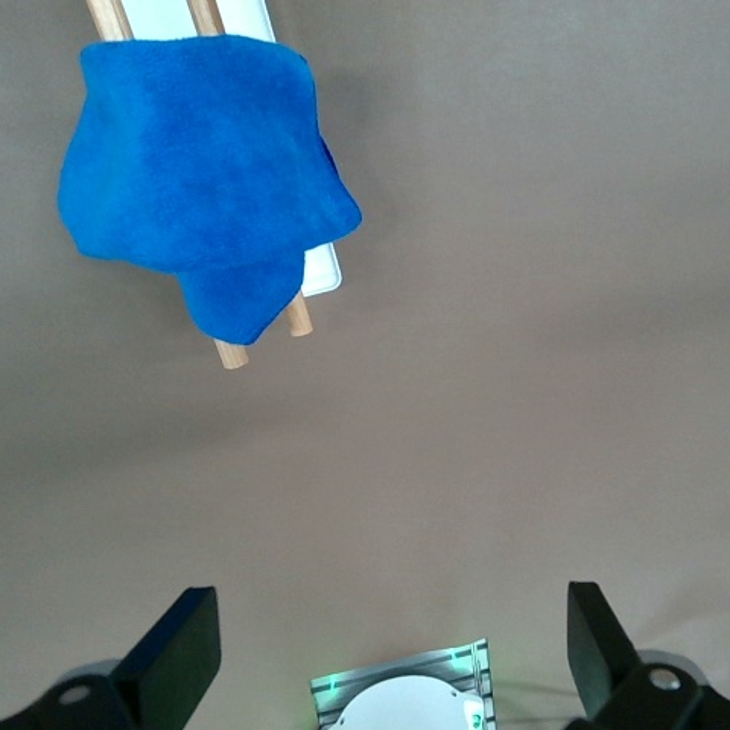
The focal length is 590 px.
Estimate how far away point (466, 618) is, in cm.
63.3
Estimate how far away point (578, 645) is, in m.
0.138
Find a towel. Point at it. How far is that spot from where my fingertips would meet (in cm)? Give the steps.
Where the fingertips would meet: at (396, 594), depth ≈ 16.4 cm
Towel: at (193, 174), depth ≈ 30.4 cm
Ahead = object depth - fingertip depth = 30.4 - 16.4 = 14.0 cm
Right of the fingertips ≈ -11.4 cm
Down from the fingertips ≈ -16.5 cm
Straight-line distance = sqrt(ahead^2 + right^2 + down^2) = sqrt(14.0^2 + (-11.4)^2 + (-16.5)^2) = 24.5 cm
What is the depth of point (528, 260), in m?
0.501
